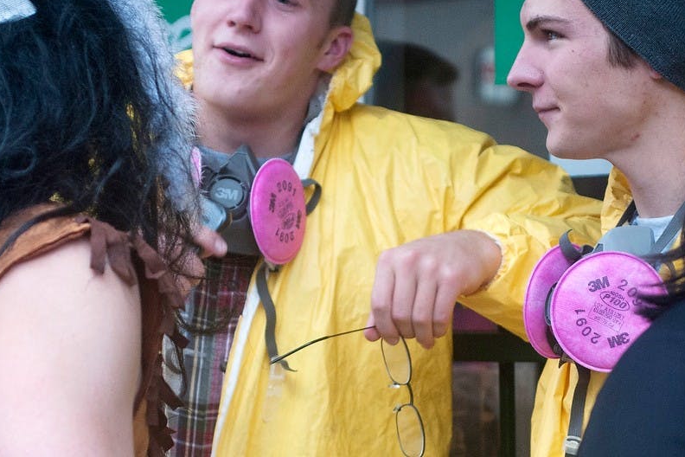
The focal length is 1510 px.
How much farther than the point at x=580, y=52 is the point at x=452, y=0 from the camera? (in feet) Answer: 1.8 ft.
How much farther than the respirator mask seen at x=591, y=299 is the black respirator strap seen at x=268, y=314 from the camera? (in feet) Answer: 1.0 ft.
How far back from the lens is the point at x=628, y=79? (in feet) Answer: 4.3 ft.
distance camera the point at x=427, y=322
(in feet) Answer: 4.2 ft.
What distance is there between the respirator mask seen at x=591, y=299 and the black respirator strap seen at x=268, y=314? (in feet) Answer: 1.3 ft.
